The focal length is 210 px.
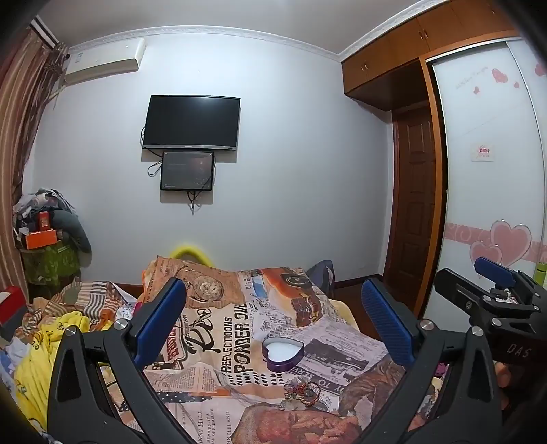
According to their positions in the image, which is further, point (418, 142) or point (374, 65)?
point (418, 142)

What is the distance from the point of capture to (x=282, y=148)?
1678mm

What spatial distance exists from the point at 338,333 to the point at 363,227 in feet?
5.752

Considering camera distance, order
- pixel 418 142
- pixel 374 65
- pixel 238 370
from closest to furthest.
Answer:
pixel 238 370 → pixel 374 65 → pixel 418 142

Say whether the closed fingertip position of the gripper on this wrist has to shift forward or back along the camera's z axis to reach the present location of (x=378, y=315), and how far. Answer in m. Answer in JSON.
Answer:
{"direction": "back", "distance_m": 0.039}

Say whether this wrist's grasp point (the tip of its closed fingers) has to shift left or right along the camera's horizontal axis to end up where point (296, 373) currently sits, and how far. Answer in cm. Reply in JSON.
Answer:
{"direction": "right", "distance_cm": 4.8}

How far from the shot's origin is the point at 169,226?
1461 mm

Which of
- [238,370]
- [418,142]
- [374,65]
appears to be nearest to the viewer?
[238,370]

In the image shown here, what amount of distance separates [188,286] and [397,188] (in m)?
2.190

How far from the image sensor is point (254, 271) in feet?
3.653

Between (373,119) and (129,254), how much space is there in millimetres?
2743

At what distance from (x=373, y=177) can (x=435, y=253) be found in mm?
1240

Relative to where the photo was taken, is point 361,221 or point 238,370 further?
point 361,221

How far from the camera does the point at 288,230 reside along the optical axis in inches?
70.38

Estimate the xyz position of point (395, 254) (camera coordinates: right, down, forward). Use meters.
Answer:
(1.337, 0.375, 2.017)

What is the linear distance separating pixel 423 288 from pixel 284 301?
968 mm

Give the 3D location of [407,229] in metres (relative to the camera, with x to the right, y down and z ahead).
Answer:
(1.381, 0.099, 1.873)

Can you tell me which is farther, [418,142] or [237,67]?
[418,142]

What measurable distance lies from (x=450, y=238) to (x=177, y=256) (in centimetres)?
189.6

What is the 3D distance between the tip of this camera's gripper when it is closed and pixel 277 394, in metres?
0.346

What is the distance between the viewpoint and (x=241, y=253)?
1676mm

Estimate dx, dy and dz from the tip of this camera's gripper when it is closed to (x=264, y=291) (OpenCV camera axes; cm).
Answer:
(-4.5, 28.2, 77.0)

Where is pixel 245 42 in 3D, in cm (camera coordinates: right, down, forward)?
(-26.9, -165.7, 142.2)

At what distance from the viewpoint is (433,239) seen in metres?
1.019

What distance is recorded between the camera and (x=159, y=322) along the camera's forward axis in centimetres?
7.8

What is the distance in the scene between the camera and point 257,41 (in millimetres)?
1456

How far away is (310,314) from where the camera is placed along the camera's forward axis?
2.154ft
